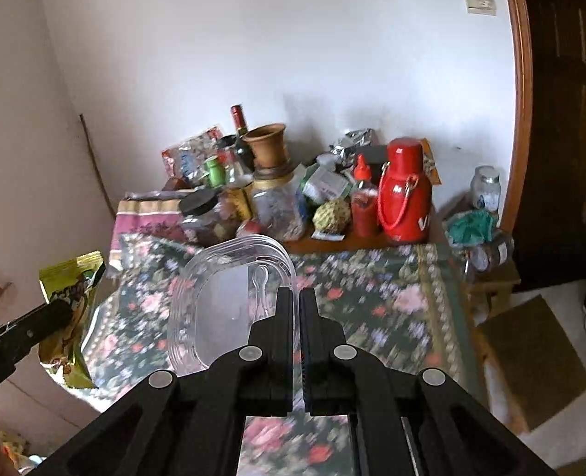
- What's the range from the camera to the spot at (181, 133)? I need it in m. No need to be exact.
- 0.84m
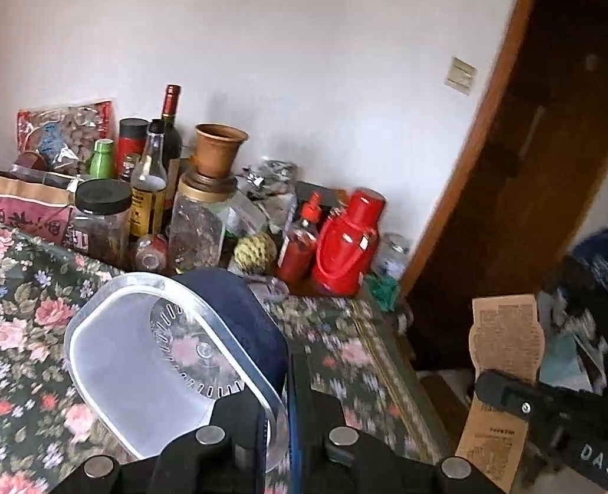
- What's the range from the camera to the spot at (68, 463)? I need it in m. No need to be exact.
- 0.27m
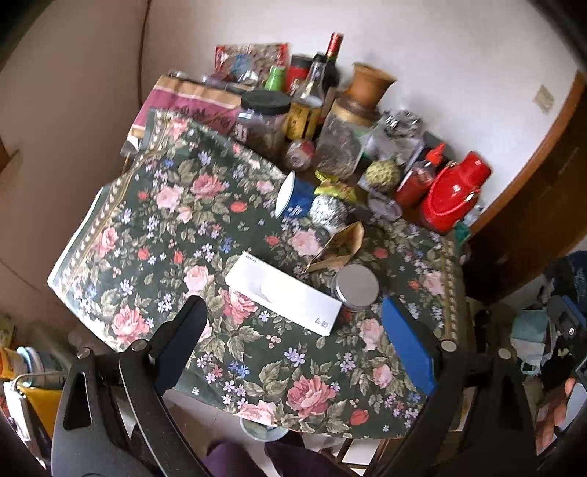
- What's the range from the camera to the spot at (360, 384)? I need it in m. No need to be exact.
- 0.25m
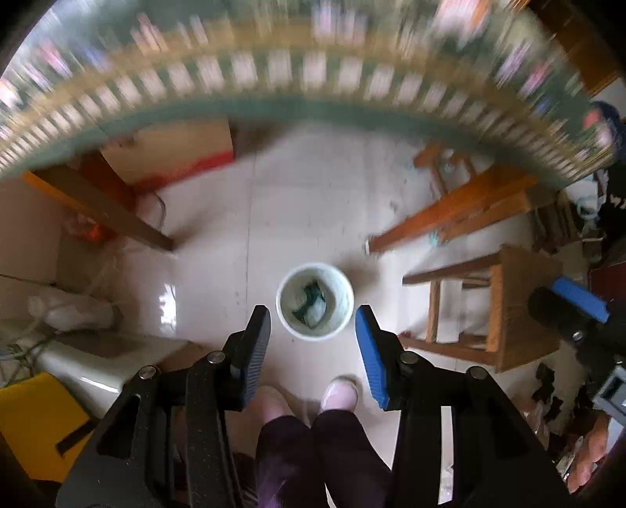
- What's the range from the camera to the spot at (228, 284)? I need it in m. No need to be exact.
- 0.69m
